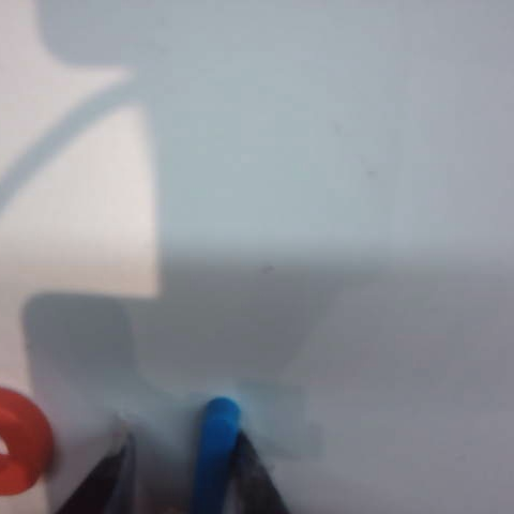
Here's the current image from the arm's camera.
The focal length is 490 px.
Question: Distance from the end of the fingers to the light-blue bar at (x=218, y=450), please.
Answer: ~0.007 meters

